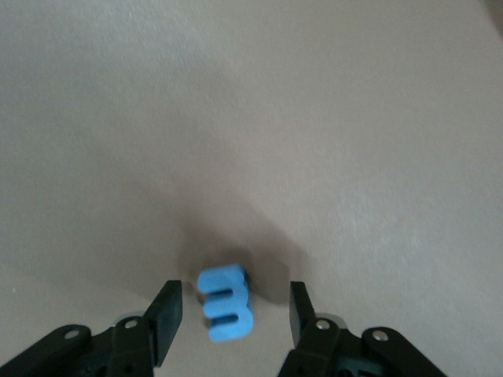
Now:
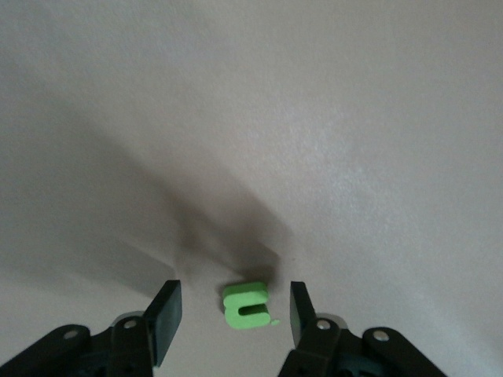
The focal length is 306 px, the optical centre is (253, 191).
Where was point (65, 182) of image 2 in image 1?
[184, 315]
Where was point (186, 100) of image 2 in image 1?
[286, 244]
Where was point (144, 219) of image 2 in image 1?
[247, 345]
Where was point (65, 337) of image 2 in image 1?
on the gripper
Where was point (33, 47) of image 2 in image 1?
[170, 213]
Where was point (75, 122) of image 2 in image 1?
[196, 267]
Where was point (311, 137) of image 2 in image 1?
[395, 268]
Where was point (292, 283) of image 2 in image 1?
on the gripper
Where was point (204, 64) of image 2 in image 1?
[301, 215]
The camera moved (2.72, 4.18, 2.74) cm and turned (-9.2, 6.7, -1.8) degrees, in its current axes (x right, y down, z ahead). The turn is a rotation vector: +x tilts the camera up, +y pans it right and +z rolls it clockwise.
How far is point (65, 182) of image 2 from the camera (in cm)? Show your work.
In image 1: (184, 315)
Lens distortion: small
Corrected for the turn = (184, 315) rotated by (9.2, -6.7, 1.8) degrees = (147, 261)
Parallax in x = 147 − 65 = 82 px
Pixels from centre = 147 − 253 = -106 px
Depth = (focal length × move right − pixels from centre × move ahead) / parallax = (306 × 2.72 − (-106) × 2.74) / 82 = (832.32 − (-290.44)) / 82 = 1122.76 / 82 = 13.7 cm
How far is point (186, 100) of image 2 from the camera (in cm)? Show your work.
In image 1: (286, 244)
Lens distortion: small
Corrected for the turn = (286, 244) rotated by (9.2, -6.7, 1.8) degrees = (249, 195)
Parallax in y = 195 − 100 = 95 px
Pixels from centre = 195 − 191 = 4 px
Depth = (focal length × move down − pixels from centre × move ahead) / parallax = (306 × 4.18 − 4 × 2.74) / 95 = (1279.08 − 10.96) / 95 = 1268.12 / 95 = 13.3 cm
